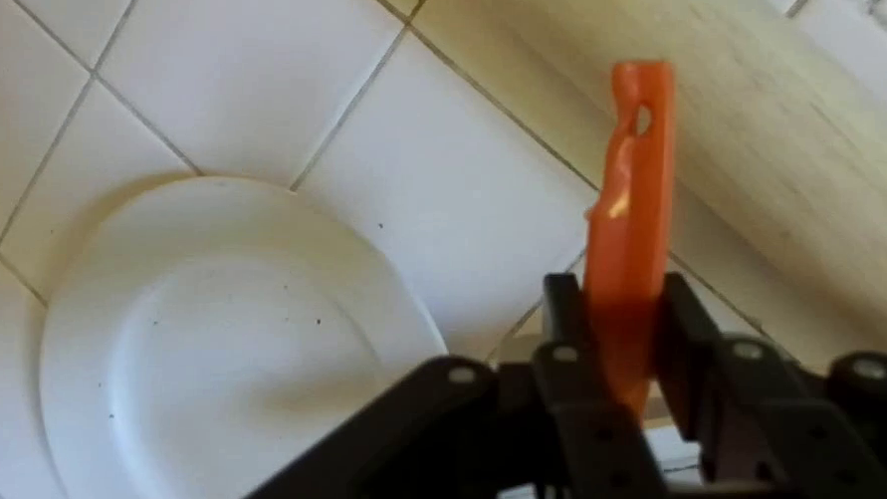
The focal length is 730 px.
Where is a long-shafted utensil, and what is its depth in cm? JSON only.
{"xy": [634, 180], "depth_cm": 15.7}
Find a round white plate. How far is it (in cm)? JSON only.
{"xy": [243, 340], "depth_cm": 32.4}
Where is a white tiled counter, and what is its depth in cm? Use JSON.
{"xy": [460, 161], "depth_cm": 29.4}
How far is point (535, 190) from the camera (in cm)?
28.7
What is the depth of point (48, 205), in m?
0.36
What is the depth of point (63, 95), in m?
0.35
